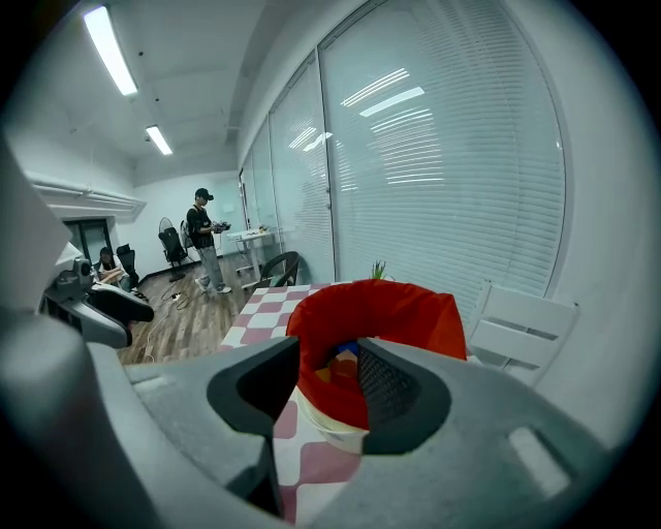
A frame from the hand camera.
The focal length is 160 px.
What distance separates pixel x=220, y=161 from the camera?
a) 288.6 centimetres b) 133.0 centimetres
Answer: a
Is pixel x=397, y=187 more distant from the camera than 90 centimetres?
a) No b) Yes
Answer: a
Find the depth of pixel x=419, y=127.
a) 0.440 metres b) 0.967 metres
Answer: a
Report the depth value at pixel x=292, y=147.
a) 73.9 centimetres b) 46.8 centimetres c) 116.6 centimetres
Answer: c
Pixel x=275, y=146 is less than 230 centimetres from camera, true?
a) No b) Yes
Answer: b
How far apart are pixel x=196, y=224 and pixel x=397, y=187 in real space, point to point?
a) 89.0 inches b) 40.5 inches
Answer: a
